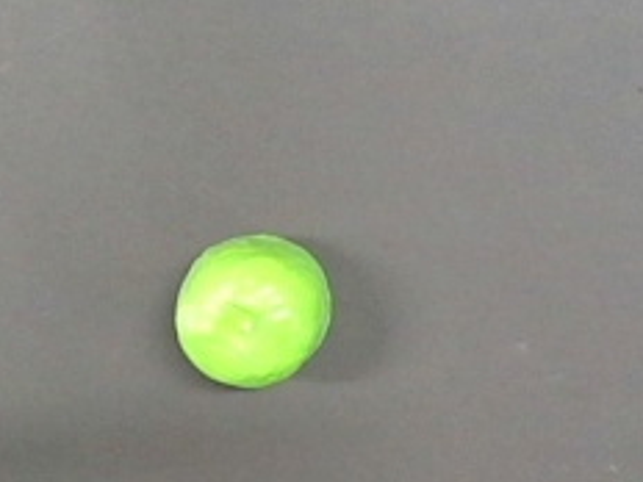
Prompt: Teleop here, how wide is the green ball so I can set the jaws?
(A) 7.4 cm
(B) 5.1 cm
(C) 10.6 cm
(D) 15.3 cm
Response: (A) 7.4 cm

